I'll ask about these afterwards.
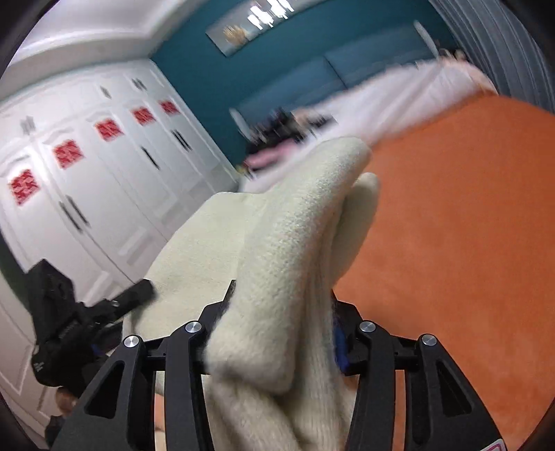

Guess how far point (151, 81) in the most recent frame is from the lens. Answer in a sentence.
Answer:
The photo places point (151, 81) in the most recent frame at a depth of 1.50 m.
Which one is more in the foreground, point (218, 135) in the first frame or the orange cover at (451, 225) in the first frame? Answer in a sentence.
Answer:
Depth-wise, of point (218, 135) in the first frame and the orange cover at (451, 225) in the first frame, the nearer is the orange cover at (451, 225) in the first frame.
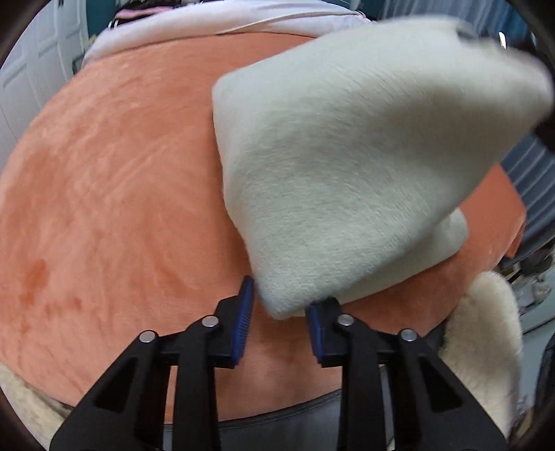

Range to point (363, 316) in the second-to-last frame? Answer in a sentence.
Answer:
The estimated depth of point (363, 316) in the second-to-last frame from the camera is 0.32 m.
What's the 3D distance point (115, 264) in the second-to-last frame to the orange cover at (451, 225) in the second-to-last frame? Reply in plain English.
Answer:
Straight-line distance, point (115, 264) in the second-to-last frame to the orange cover at (451, 225) in the second-to-last frame: 1.42 m.
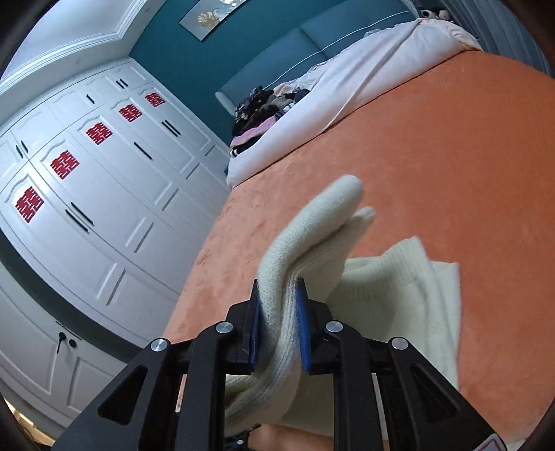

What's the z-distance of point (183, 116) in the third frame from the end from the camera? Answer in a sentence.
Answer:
By my estimate, point (183, 116) in the third frame from the end is 1.81 m from the camera.
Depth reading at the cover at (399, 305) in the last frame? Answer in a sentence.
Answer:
The cover at (399, 305) in the last frame lies at roughly 0.23 m from the camera.
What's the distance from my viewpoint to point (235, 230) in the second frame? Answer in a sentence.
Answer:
The camera is separated from point (235, 230) in the second frame by 0.18 m.
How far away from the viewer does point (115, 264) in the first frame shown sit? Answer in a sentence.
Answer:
Point (115, 264) in the first frame shown appears at a camera distance of 0.95 m.
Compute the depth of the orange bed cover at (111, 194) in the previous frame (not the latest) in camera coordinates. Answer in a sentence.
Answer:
Seen from the camera, the orange bed cover at (111, 194) in the previous frame (not the latest) lies at a depth of 0.18 m.
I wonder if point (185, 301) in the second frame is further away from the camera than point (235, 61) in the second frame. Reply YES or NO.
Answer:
NO.
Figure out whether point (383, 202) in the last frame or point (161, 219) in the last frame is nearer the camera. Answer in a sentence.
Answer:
Of point (161, 219) in the last frame and point (383, 202) in the last frame, the one in front from the camera's view is point (383, 202) in the last frame.
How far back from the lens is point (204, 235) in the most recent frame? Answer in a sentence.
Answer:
Point (204, 235) in the most recent frame is at a depth of 1.66 m.
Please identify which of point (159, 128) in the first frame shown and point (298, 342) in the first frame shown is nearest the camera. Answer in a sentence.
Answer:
Looking at point (159, 128) in the first frame shown and point (298, 342) in the first frame shown, the camera sits closer to point (298, 342) in the first frame shown.
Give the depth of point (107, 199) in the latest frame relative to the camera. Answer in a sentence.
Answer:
The distance from the camera to point (107, 199) in the latest frame is 1.07 m.
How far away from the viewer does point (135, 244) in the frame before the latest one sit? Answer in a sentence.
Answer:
Point (135, 244) in the frame before the latest one lies at roughly 0.16 m from the camera.
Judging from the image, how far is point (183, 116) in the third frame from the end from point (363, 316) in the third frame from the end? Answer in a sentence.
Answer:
The vector from point (183, 116) in the third frame from the end to point (363, 316) in the third frame from the end has a length of 2.28 m.
